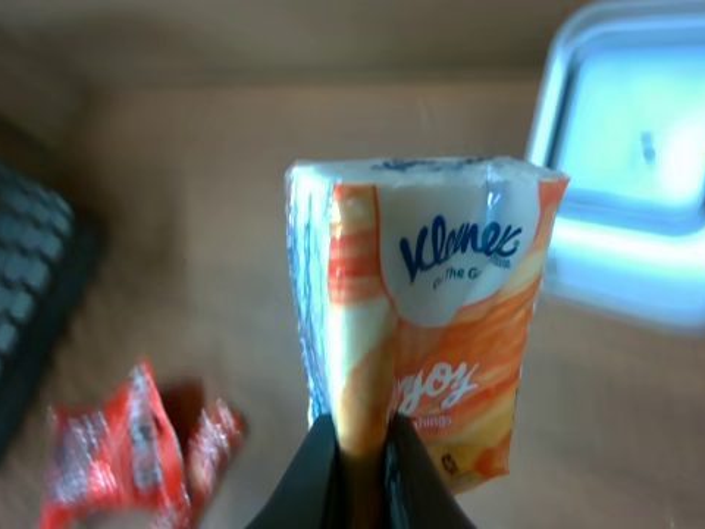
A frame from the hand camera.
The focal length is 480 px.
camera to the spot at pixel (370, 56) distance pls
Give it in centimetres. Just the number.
40
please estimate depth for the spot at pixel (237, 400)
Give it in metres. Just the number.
0.37
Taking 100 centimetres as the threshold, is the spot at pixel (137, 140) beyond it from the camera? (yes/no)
No.
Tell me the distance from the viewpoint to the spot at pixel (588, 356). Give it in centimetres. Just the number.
25
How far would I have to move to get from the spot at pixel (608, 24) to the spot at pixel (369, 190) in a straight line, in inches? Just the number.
8
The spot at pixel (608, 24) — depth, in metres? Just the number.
0.21
